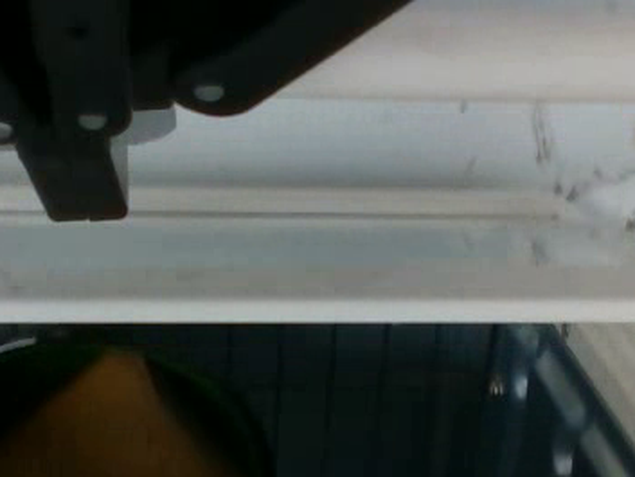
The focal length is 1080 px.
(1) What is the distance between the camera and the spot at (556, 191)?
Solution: 52.5 cm
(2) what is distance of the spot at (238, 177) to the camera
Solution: 50.0 cm
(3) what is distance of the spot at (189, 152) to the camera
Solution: 49.2 cm
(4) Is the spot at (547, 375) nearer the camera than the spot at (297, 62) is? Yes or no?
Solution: No
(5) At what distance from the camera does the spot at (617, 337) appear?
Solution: 38.0 cm
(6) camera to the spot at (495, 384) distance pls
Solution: 48.0 cm
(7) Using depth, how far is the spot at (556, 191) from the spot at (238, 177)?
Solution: 15.1 cm
